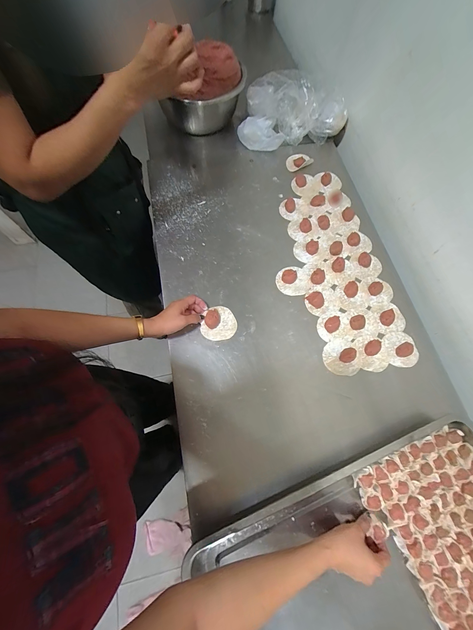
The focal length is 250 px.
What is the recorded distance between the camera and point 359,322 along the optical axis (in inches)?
23.11

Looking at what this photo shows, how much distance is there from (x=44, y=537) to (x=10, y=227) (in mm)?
1840

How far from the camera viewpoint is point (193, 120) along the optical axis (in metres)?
0.74

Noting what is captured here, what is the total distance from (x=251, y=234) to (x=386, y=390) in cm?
50.1

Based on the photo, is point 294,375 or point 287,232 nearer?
point 294,375

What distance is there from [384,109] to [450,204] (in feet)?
1.17

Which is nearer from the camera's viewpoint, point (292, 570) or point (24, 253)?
point (292, 570)

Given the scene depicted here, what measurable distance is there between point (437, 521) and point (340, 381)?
0.898 ft

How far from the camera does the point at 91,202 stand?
579 millimetres

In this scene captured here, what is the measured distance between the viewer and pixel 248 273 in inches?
25.14

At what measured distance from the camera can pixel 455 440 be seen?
0.49 m

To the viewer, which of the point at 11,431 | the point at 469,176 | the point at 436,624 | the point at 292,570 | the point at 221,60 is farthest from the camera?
the point at 221,60

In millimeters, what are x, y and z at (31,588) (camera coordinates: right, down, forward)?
(-121, 162, 149)

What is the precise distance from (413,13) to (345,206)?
423 millimetres

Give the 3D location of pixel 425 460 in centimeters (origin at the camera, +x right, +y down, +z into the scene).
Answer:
(35.5, 27.4, 47.1)

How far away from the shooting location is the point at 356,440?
1.722ft

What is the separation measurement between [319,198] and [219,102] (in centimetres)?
39.0

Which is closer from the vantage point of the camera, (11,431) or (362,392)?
(11,431)

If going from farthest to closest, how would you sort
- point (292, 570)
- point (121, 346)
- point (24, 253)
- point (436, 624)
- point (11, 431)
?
1. point (24, 253)
2. point (121, 346)
3. point (436, 624)
4. point (292, 570)
5. point (11, 431)

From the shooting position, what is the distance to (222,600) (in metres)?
0.29

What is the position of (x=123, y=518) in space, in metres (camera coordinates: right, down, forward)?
(-0.097, 0.175, 0.215)

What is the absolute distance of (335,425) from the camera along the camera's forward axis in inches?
20.81

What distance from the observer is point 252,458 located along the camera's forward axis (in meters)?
0.50
